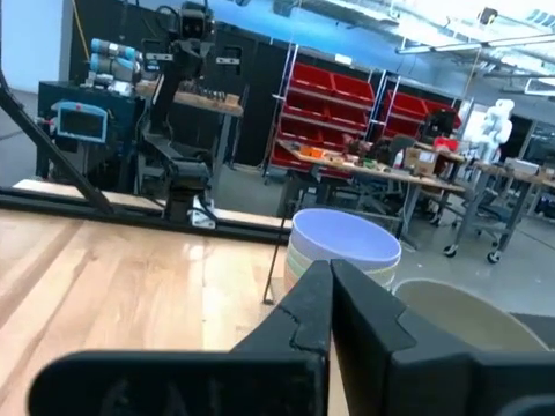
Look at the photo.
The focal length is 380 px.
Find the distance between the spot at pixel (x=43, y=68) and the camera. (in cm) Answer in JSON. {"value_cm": 404}
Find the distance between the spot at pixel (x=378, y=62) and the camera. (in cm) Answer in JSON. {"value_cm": 525}
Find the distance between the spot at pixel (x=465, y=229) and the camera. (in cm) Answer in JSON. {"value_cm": 373}
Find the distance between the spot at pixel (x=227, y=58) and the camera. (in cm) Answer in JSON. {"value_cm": 72}
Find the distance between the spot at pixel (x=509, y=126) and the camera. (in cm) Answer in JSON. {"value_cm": 338}
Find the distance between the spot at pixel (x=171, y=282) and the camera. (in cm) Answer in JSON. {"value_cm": 62}
